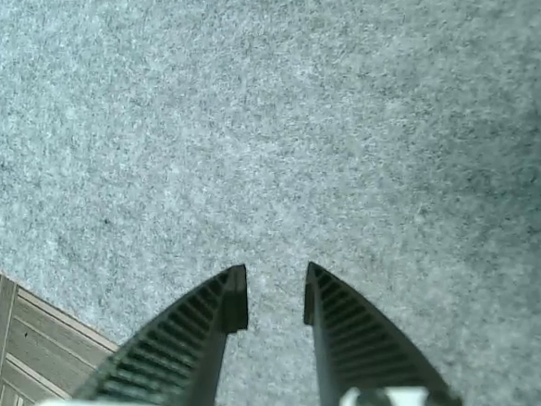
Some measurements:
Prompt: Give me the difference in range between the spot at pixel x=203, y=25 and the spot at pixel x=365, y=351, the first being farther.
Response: The spot at pixel x=203, y=25 sits 0.151 m further back.

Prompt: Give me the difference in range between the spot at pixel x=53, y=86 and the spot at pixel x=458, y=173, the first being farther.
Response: The spot at pixel x=53, y=86 sits 0.100 m further back.

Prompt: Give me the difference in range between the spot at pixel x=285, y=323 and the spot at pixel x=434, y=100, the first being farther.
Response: The spot at pixel x=285, y=323 sits 0.037 m further back.

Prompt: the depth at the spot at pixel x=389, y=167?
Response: Its depth is about 0.207 m.

